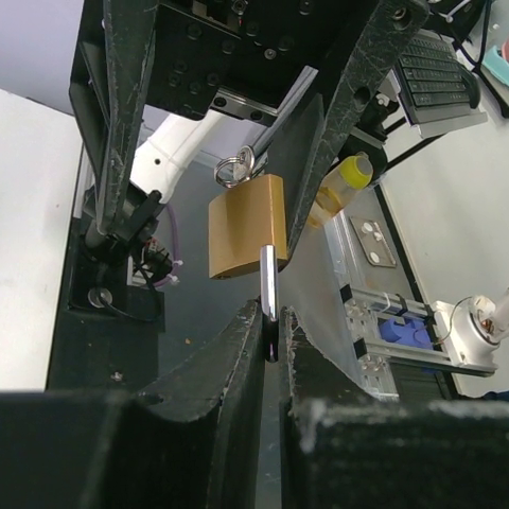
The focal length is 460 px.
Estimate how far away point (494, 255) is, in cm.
230.5
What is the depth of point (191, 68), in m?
0.196
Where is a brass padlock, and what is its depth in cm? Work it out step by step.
Pixel: (248, 227)
Opposite edges: (243, 183), (249, 273)
Size in pixels = sqrt((249 - 243)^2 + (273 - 183)^2) = 90 px
Actual size ≈ 3.4 cm
Distance = focal length * actual size / size in pixels = 460 * 3.4 / 90 = 17.4 cm
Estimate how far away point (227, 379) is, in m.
0.085
